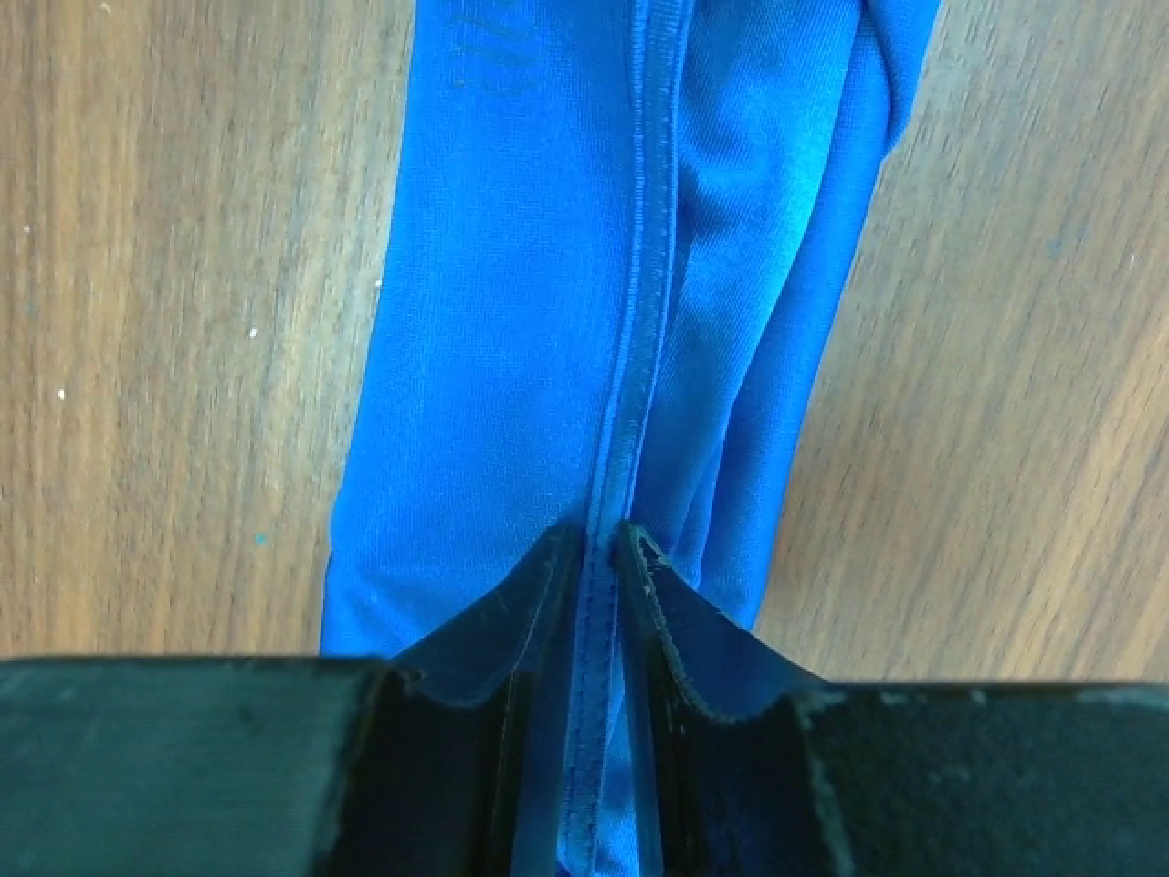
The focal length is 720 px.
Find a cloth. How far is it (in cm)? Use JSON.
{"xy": [631, 201], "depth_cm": 12.6}
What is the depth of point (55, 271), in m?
0.149
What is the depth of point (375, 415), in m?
0.142
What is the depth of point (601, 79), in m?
0.121
